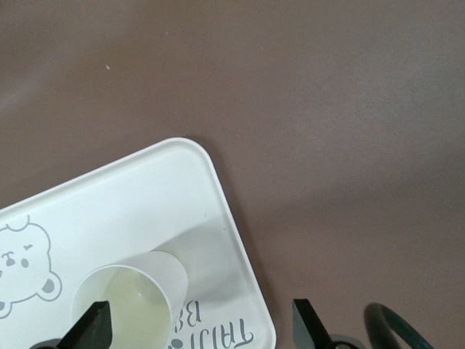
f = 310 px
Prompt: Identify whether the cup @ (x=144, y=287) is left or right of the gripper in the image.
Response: I'm going with left.

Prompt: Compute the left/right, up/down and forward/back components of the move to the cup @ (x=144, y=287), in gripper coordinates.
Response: The gripper should go 6.2 centimeters left, 4.7 centimeters down and 12.8 centimeters forward.

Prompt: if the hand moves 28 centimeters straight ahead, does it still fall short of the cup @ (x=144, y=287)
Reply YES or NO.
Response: NO.

